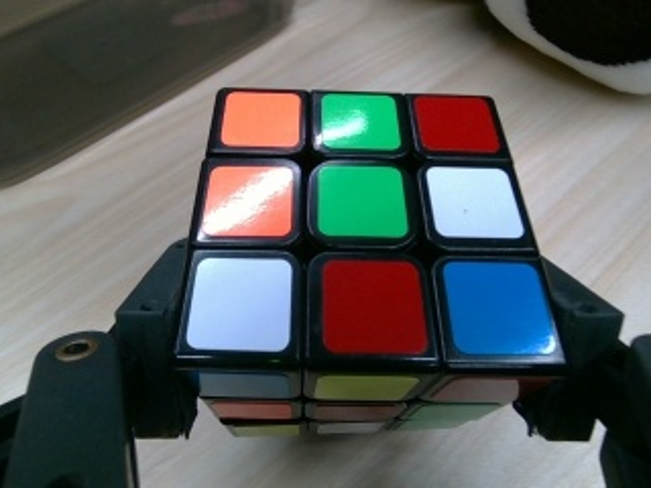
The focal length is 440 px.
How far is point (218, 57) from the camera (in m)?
0.229
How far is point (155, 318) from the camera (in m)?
0.067
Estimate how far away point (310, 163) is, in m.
0.082
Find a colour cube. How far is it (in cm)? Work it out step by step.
Position in the image: (369, 238)
Endpoints: (190, 261), (542, 261)
Apparent span = 542 − 190 = 352 px
True span ≈ 5.6 cm
Distance = focal length × true span / apparent span = 440 × 5.6 / 352 = 7.0 cm
